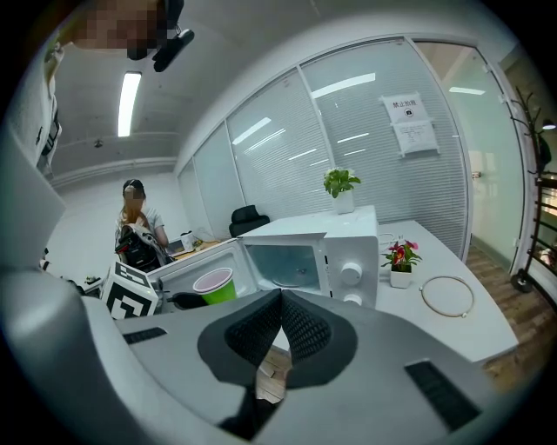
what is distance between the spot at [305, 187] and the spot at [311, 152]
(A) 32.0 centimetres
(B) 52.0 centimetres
A
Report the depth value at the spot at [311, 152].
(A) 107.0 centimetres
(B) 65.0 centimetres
A
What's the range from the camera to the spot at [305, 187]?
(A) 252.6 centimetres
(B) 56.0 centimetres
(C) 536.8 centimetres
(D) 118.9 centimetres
D
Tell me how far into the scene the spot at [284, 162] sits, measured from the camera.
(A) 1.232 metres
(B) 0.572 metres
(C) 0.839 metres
A
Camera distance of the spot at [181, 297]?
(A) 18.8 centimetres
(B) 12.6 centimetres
A
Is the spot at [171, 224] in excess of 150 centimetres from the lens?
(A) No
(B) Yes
B
